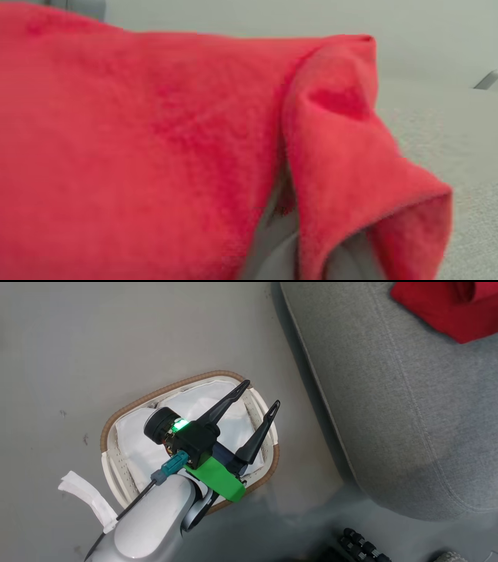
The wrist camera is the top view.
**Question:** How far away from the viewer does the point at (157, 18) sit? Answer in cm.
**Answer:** 54.8

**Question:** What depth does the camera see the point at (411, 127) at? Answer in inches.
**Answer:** 12.4

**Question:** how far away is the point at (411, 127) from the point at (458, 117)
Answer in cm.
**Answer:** 8.3

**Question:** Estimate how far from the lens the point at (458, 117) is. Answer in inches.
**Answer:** 14.2

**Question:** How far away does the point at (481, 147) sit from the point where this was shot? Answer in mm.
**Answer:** 339

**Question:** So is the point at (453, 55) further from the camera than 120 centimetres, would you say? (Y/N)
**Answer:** N

